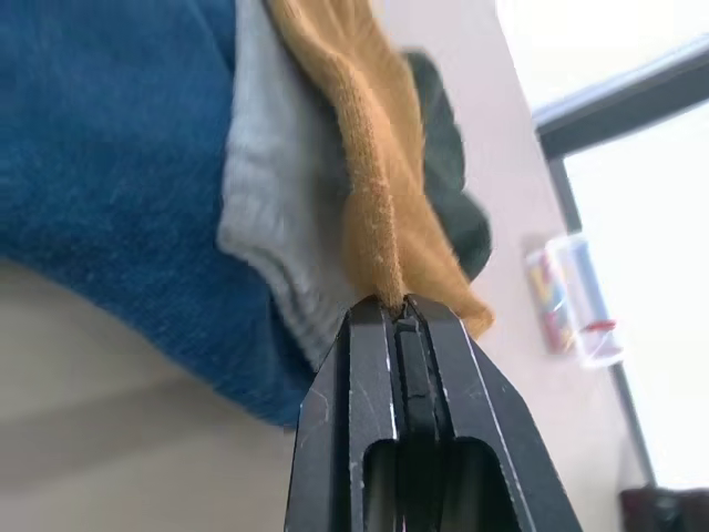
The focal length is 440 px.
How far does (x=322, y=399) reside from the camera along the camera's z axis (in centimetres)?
6.5

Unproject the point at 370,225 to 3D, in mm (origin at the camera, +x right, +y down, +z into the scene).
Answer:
(5, -9, 97)

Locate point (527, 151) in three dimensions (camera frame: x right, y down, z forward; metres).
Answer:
(0.201, -0.128, 0.486)

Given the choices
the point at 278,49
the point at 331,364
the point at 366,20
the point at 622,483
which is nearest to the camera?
the point at 331,364

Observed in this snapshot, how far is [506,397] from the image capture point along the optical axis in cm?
6.5

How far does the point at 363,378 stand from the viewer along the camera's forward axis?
0.07 m

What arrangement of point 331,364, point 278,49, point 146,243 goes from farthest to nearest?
point 278,49
point 146,243
point 331,364

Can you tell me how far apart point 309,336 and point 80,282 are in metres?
0.05

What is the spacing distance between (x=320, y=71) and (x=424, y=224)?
2.05 inches

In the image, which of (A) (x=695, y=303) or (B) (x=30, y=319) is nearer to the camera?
(B) (x=30, y=319)

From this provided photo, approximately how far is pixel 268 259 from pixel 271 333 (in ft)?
0.06

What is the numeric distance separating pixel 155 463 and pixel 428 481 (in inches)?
2.74

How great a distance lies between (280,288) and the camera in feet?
0.34

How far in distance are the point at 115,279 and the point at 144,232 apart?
0.01 meters

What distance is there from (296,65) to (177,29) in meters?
0.03

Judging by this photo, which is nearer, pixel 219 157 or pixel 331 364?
pixel 331 364

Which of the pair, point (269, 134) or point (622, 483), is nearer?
point (269, 134)

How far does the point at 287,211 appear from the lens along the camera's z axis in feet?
0.34

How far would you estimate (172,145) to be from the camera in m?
0.10

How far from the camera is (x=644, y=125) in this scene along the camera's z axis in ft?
1.97

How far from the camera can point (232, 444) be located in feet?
0.37

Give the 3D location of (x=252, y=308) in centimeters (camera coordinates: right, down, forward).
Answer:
(-2.2, 1.0, 9.9)

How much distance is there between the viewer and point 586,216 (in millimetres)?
657
